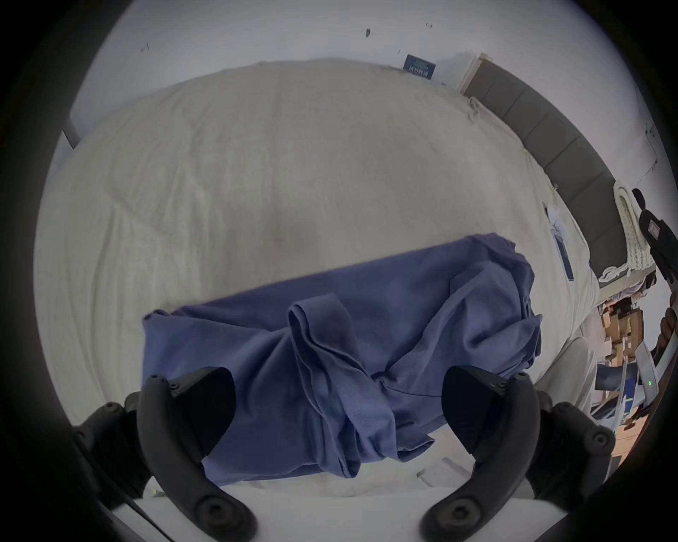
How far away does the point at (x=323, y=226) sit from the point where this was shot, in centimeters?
It's roughly 20.4 centimeters from the lens.
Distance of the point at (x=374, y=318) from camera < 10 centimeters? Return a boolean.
False
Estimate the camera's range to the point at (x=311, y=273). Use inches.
That's 7.2 inches.
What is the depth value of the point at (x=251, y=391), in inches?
Looks like 5.0 inches.
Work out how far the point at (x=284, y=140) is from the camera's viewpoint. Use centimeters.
Depth: 24.1 centimeters.
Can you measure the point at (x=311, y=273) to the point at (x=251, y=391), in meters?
Somewhere around 0.115 meters.
